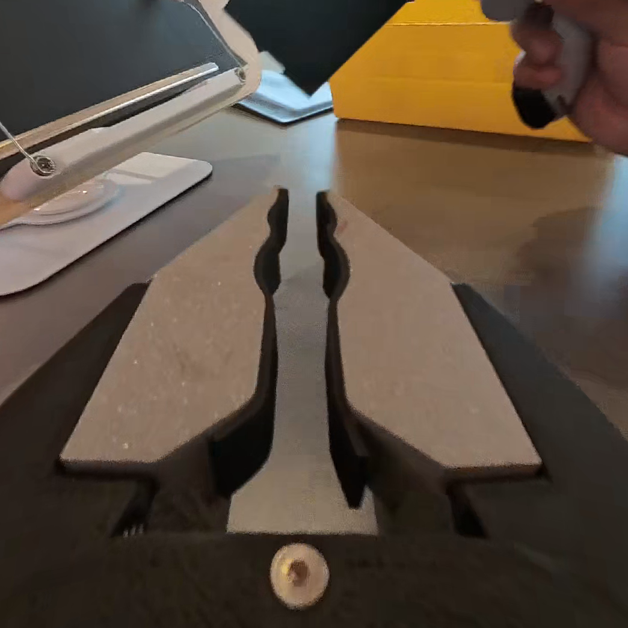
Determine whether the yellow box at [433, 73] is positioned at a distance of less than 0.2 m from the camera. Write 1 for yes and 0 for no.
0

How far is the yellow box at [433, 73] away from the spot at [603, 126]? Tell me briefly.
Estimated: 0.214 m.

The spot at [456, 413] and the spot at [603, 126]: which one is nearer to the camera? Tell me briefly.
The spot at [456, 413] is nearer.

